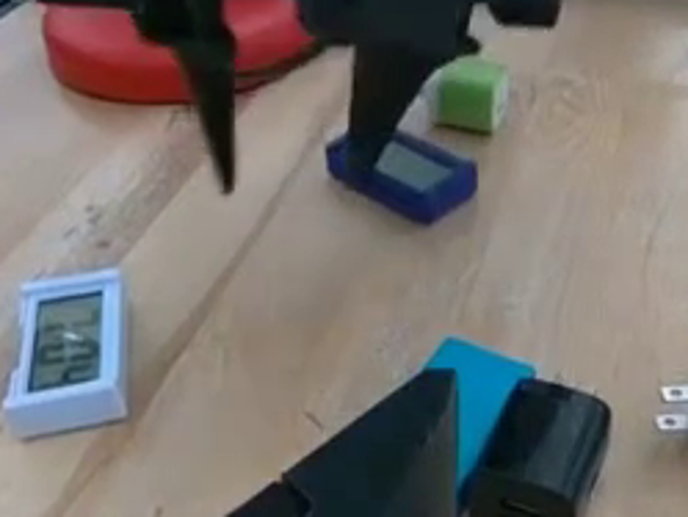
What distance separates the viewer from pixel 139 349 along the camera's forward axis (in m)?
0.34

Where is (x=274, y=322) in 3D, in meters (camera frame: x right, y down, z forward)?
(-0.024, 0.024, 0.344)

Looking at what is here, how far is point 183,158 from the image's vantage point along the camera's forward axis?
436 millimetres

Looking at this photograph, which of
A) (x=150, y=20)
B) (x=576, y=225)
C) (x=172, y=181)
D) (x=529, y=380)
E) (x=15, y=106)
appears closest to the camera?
(x=529, y=380)

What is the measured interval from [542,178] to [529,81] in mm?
91

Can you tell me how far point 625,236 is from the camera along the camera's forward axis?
365 millimetres

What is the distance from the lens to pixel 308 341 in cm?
33.4

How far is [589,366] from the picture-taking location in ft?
1.02

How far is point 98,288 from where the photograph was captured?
344mm

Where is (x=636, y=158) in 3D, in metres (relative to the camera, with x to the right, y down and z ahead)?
(0.138, -0.047, 0.409)

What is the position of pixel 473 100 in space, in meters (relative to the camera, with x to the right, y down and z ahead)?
(0.062, -0.075, 0.422)

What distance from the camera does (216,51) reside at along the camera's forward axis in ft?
1.01

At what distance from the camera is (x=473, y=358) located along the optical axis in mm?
296

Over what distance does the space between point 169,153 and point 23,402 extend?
6.59 inches

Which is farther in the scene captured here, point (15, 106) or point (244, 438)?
point (15, 106)

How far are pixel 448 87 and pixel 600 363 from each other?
0.558ft

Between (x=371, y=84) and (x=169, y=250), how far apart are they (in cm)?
11.0

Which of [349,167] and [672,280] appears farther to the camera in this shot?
[349,167]

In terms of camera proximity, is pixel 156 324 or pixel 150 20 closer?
pixel 150 20

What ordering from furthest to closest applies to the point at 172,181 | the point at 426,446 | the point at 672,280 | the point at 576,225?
the point at 172,181 → the point at 576,225 → the point at 672,280 → the point at 426,446

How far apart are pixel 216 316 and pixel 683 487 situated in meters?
0.18

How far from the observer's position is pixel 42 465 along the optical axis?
11.90 inches

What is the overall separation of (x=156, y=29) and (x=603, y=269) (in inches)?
7.34
